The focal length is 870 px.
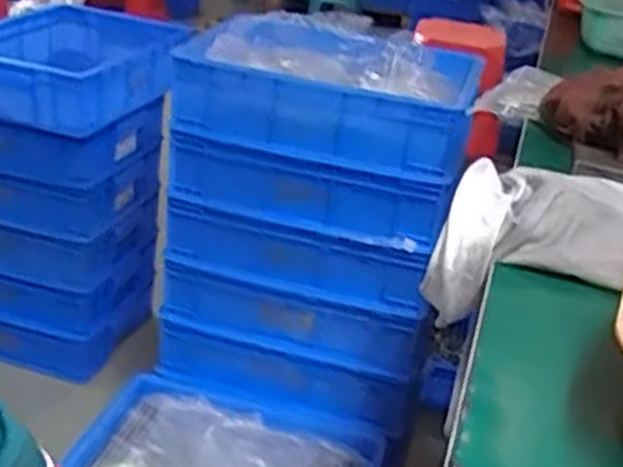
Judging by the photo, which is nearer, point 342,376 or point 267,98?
point 267,98

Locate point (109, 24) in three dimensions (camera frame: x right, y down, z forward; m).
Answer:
(-0.353, -0.365, 1.510)

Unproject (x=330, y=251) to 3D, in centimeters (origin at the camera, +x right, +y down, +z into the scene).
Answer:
(2.6, 2.4, 116.1)

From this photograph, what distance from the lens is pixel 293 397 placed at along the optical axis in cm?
126.3

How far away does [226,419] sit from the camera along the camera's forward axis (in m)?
1.228

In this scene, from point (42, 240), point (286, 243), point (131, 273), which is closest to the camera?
point (286, 243)

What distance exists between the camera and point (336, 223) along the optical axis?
3.719 ft

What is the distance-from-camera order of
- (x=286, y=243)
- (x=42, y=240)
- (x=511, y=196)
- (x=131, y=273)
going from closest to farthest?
(x=511, y=196), (x=286, y=243), (x=42, y=240), (x=131, y=273)

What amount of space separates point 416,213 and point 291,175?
0.546 feet

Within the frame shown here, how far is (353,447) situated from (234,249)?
1.061 ft

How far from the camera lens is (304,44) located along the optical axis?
1.235 m

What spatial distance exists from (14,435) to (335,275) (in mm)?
860

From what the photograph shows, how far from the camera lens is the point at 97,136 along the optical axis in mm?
1368

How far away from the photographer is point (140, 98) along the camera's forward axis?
137.8 cm

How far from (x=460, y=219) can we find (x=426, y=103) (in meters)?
0.416

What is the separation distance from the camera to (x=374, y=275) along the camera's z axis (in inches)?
45.39

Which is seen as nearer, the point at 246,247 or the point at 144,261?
the point at 246,247

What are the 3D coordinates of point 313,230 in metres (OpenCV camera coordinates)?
(0.002, -0.004, 1.156)

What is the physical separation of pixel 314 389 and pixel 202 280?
0.740 feet

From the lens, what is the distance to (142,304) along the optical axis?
1.645 meters

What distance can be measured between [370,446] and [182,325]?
1.045ft

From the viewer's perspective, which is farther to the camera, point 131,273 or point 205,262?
point 131,273

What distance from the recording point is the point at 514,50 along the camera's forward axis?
269.9cm
